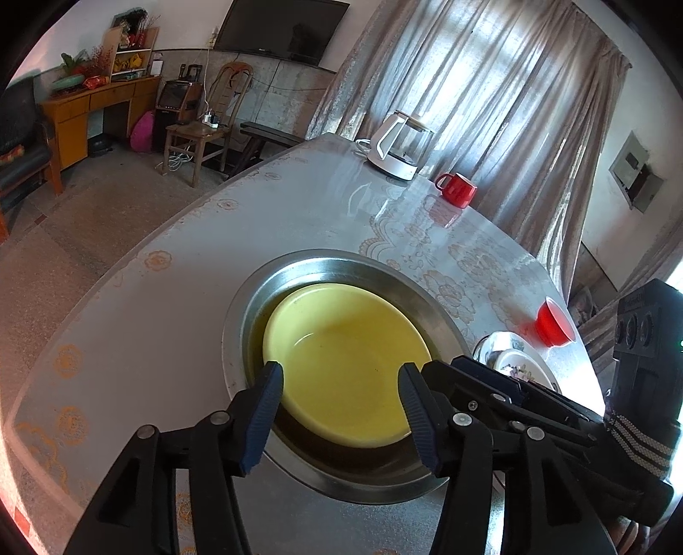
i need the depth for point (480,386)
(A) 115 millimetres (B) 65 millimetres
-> A
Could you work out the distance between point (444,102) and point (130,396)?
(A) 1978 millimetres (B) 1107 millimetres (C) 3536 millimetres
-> A
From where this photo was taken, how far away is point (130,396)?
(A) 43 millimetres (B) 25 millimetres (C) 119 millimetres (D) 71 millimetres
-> C
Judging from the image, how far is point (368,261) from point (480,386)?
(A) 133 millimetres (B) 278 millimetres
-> A
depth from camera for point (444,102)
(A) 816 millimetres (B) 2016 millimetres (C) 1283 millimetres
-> C
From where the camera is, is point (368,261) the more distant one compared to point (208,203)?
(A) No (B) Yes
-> A
